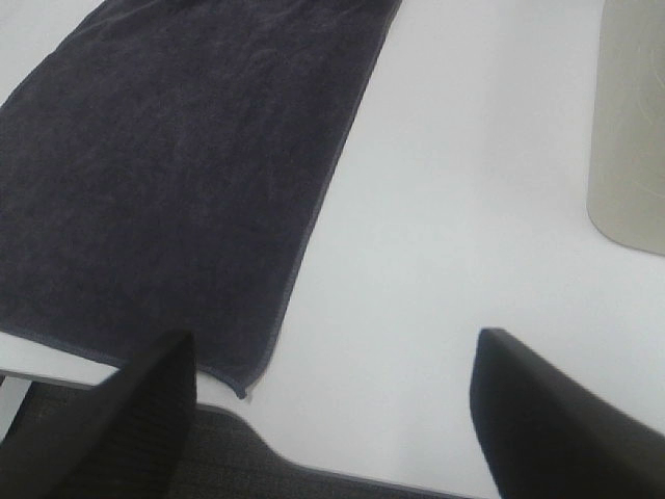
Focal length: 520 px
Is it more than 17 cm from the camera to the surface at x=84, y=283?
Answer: Yes
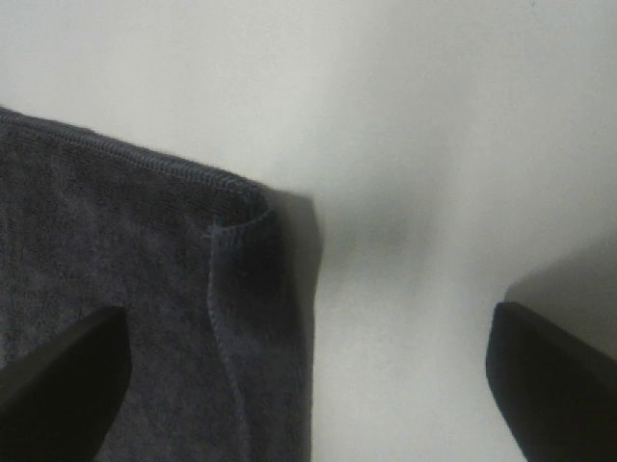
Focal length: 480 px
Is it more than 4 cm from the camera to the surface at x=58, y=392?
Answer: Yes
